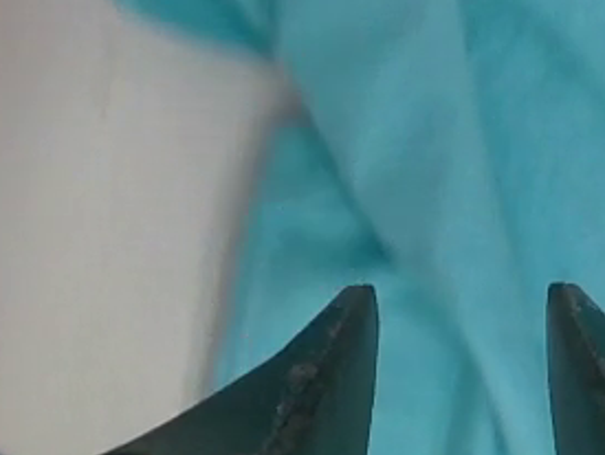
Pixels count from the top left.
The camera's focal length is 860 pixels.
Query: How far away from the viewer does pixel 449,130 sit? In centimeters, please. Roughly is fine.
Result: Approx. 26 centimeters.
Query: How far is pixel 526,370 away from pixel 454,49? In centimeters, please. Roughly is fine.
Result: Approx. 11 centimeters.
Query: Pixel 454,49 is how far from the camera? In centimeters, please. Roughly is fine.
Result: Approx. 26 centimeters.
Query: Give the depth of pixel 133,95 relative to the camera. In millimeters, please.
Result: Approx. 281 millimeters.
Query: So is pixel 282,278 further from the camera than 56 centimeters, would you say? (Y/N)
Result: N.
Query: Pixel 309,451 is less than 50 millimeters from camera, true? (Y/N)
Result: N.
